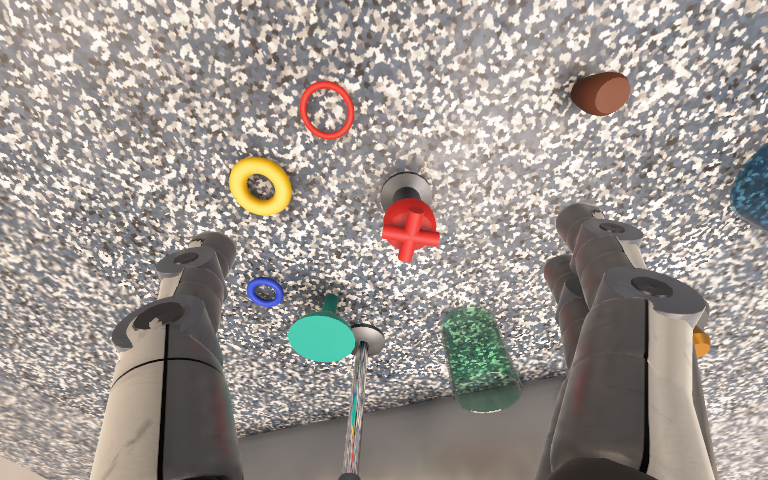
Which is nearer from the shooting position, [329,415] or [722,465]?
[329,415]

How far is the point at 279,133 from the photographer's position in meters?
0.278

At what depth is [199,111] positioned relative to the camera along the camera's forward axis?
269mm

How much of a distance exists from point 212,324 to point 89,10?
30.5 cm

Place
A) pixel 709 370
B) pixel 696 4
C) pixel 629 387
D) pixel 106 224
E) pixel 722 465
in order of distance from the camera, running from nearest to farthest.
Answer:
pixel 629 387
pixel 696 4
pixel 106 224
pixel 709 370
pixel 722 465

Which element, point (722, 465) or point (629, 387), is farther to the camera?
point (722, 465)

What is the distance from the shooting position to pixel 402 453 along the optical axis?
428 millimetres

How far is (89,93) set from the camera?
26.3cm

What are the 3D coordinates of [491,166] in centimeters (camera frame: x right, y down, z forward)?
(10.3, -7.0, 29.0)

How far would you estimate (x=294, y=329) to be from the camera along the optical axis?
1.035 feet

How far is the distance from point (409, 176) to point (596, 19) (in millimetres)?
184

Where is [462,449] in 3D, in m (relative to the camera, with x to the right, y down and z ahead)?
(0.105, 0.282, 0.406)

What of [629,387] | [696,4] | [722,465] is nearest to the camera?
[629,387]

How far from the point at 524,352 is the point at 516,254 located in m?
0.170

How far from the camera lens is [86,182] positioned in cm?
30.6

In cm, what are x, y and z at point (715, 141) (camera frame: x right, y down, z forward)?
(30.1, -8.9, 27.4)

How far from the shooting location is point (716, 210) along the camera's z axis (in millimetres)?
308

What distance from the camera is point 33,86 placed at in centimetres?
26.1

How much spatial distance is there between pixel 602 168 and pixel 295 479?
0.568 metres

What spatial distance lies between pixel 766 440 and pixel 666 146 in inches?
25.40

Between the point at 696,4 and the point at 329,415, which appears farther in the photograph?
the point at 329,415

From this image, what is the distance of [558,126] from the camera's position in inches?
10.64

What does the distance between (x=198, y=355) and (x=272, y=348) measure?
399 mm
